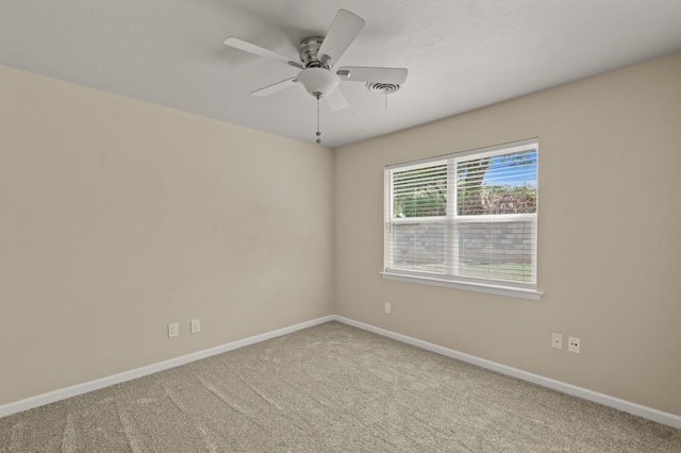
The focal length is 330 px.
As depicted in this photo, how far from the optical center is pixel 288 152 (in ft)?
13.2

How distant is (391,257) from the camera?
12.9 feet

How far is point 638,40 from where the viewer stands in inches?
77.2

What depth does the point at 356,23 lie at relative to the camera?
1.51 meters

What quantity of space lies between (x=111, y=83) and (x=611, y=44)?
11.2 ft

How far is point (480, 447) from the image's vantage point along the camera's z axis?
1.96 metres

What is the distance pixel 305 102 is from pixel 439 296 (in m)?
2.28

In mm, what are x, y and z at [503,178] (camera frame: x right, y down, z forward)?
(1462, -433, 2988)

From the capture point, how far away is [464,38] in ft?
6.34

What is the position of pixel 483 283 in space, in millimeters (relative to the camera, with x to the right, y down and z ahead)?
(1327, 528, 3096)

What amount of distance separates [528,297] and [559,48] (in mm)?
1835

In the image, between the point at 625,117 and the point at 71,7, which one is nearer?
the point at 71,7

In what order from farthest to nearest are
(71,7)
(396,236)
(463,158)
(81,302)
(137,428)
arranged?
(396,236)
(463,158)
(81,302)
(137,428)
(71,7)

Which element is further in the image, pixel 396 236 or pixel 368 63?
pixel 396 236

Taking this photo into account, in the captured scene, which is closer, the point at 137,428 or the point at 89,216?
the point at 137,428

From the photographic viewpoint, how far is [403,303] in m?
3.73

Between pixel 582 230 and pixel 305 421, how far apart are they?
2.42m

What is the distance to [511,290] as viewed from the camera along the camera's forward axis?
286cm

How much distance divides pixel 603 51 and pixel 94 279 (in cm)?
393

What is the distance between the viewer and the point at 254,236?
370 centimetres

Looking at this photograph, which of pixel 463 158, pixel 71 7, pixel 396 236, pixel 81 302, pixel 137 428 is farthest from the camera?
pixel 396 236

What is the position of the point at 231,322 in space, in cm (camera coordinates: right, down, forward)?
(-114, 101, 349)

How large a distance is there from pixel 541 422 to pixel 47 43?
3.88 metres
